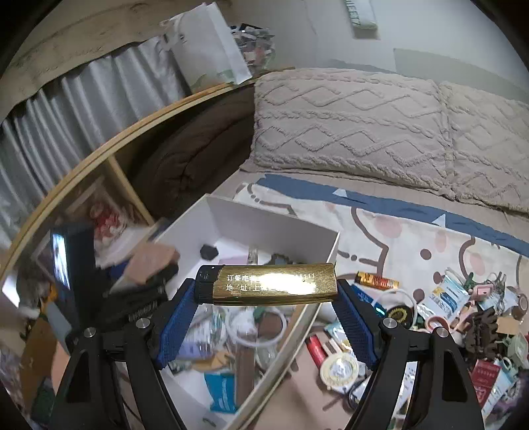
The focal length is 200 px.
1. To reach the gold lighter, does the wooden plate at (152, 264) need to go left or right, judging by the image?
Right.
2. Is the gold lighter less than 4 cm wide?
Yes.
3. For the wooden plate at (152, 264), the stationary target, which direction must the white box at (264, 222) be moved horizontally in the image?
Left.
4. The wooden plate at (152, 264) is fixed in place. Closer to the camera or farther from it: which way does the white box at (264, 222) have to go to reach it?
Closer.
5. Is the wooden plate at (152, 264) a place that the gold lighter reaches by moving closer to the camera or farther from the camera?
Farther.
